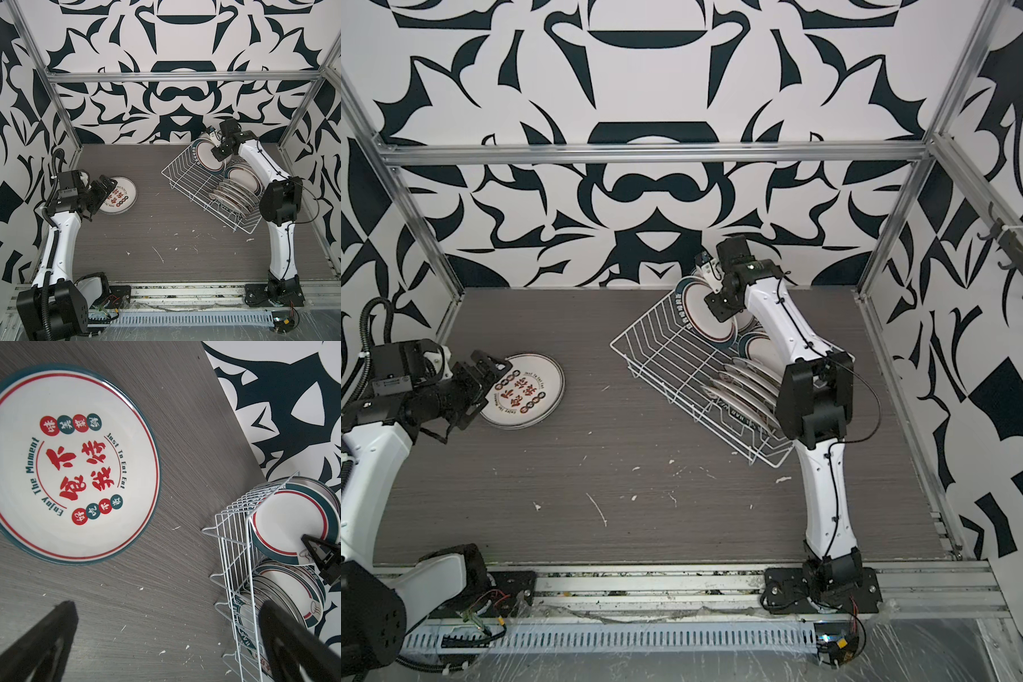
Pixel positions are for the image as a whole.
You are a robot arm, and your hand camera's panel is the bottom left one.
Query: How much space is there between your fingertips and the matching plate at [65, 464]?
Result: 17.7 centimetres
